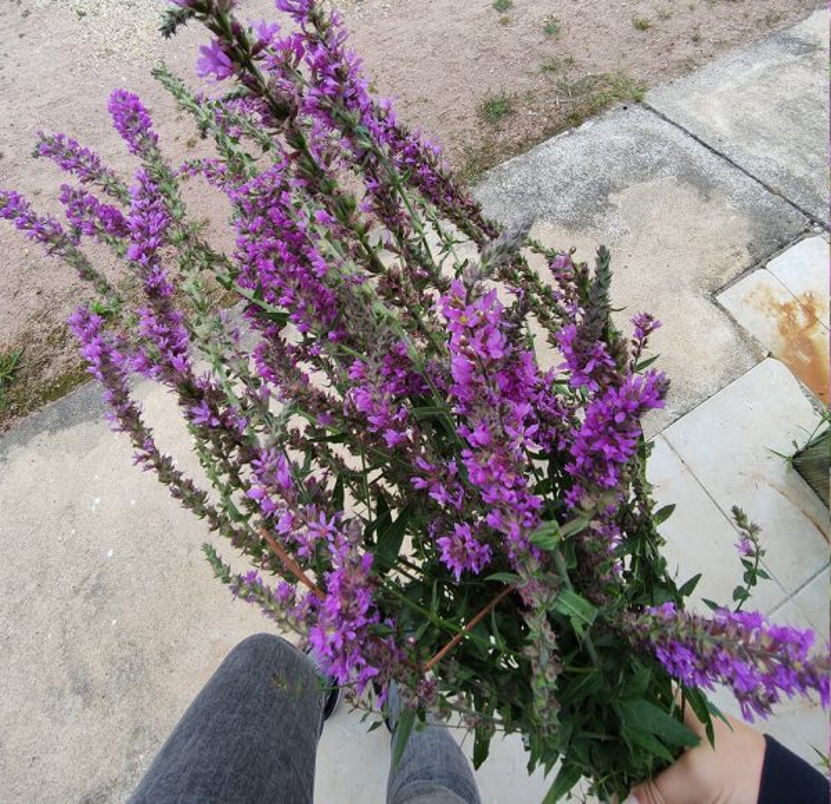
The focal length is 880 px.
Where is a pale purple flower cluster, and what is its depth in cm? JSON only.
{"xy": [492, 417], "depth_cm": 55.8}
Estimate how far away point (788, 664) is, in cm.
54.4
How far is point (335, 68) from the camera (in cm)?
59.7
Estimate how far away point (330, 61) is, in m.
0.60
